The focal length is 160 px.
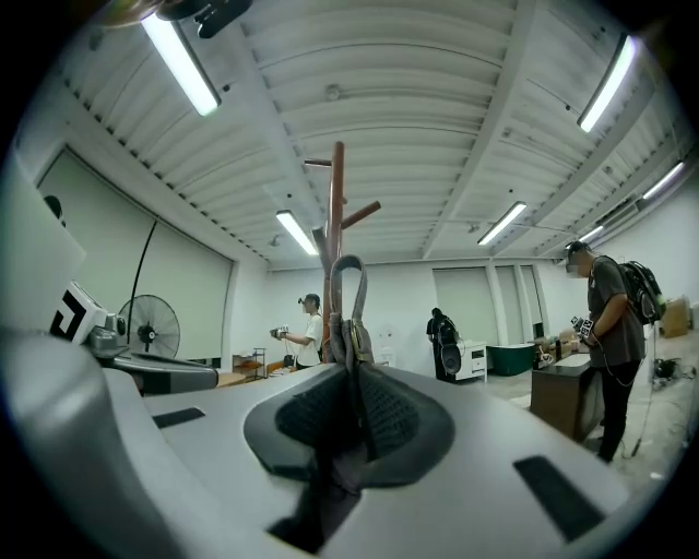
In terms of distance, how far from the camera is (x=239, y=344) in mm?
3659

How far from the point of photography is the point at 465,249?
4159mm

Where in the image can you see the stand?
(335, 207)

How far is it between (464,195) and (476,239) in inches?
81.85

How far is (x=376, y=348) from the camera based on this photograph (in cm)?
415.0

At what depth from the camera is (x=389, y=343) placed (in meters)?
4.146

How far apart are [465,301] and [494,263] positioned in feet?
5.323

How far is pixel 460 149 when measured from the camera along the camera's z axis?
1610 millimetres

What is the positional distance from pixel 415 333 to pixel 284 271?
167.05 inches

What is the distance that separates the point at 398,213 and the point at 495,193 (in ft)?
6.070

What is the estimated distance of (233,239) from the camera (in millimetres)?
3498

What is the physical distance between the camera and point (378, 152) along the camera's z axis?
1.810m

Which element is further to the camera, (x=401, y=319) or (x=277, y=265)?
(x=277, y=265)

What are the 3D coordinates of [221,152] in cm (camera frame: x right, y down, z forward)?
(-171.8, -168.2, 152.3)

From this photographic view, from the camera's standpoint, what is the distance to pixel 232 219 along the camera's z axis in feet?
9.482

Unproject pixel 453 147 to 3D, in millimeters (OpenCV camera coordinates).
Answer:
(1351, -1719, 1614)

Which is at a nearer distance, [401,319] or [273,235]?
[273,235]

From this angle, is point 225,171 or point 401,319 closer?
point 225,171
